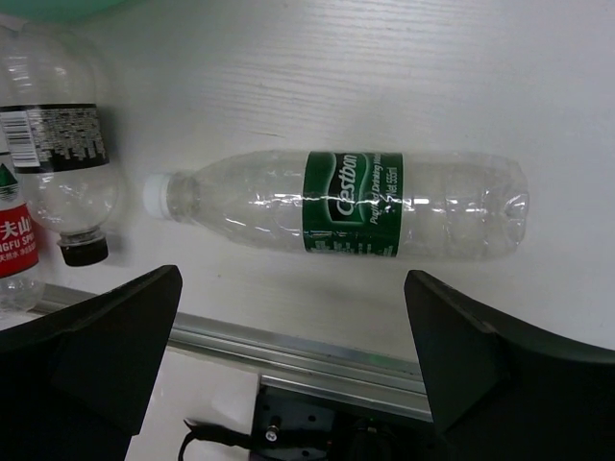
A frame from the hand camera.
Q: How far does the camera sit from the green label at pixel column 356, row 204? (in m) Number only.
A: 0.206
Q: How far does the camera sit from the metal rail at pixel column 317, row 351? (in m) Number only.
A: 0.311
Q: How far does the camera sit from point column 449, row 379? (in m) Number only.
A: 0.103
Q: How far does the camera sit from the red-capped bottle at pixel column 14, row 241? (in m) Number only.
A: 0.279
